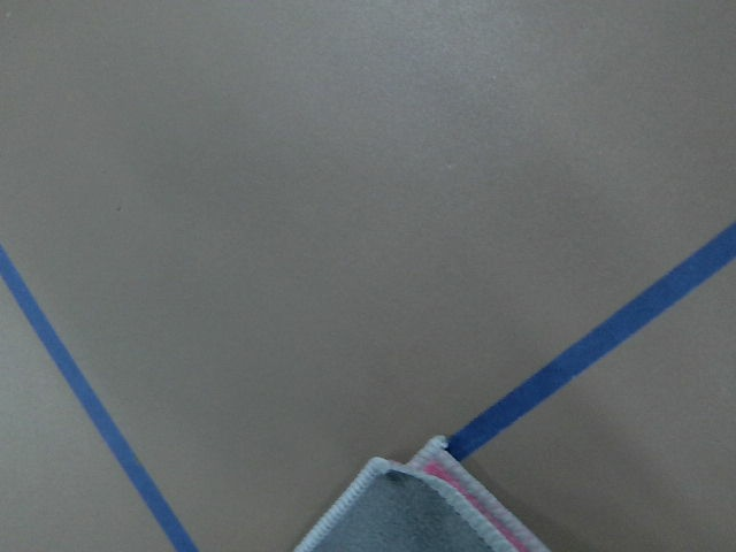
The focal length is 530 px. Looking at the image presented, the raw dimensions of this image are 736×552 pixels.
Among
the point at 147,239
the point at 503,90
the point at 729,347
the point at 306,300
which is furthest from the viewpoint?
the point at 147,239

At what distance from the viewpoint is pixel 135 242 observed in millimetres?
259

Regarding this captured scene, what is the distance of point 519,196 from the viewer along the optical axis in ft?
0.689

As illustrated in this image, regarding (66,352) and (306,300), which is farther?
(66,352)

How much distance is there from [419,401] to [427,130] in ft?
0.369

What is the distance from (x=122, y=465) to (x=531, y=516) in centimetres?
19.1

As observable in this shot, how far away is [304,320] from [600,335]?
0.121 m

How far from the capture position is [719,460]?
18.9 centimetres

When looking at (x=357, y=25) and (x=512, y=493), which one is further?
(x=357, y=25)

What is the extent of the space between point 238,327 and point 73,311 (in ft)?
0.310

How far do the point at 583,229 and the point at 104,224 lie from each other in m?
0.223

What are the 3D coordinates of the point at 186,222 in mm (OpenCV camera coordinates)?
(-86, -24, 251)

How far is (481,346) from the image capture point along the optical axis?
0.698ft

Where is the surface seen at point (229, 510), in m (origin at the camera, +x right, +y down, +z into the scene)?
(-0.063, 0.108, 0.242)

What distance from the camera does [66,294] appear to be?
0.270 metres

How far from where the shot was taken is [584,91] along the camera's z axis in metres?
0.204

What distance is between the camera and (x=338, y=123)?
231 mm

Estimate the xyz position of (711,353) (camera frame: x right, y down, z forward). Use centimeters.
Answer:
(12.3, 2.9, 19.0)

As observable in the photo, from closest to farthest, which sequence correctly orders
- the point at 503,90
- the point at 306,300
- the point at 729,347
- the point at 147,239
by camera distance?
the point at 729,347
the point at 503,90
the point at 306,300
the point at 147,239

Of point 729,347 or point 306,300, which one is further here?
point 306,300

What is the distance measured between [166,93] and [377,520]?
218mm

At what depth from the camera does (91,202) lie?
10.51 inches

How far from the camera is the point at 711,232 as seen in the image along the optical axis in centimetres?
19.1
